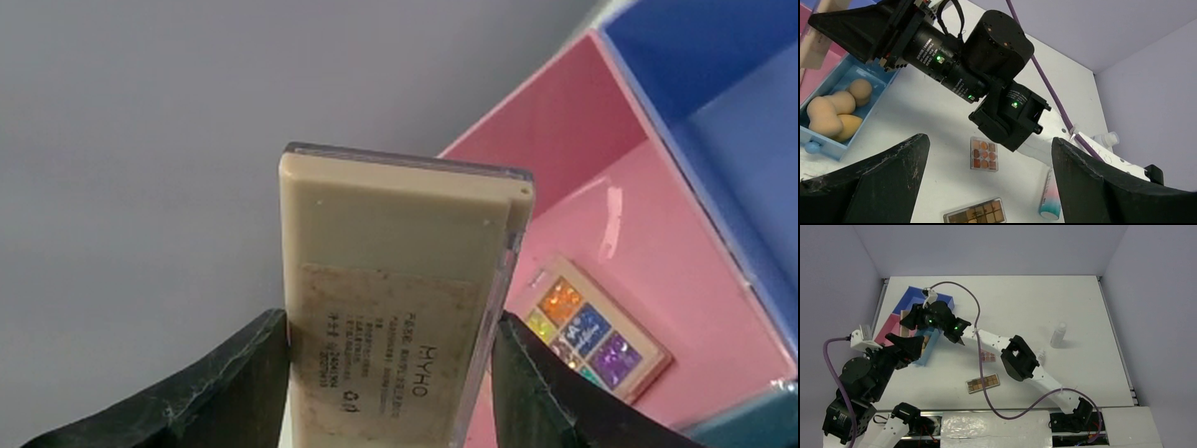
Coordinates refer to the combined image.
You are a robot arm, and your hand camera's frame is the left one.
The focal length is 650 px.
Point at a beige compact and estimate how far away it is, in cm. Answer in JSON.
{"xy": [398, 299], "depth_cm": 13.0}
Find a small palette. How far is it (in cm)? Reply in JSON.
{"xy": [586, 336], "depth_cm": 26.9}
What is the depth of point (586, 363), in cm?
26.5
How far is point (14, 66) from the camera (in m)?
0.308
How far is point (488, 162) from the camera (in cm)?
28.5
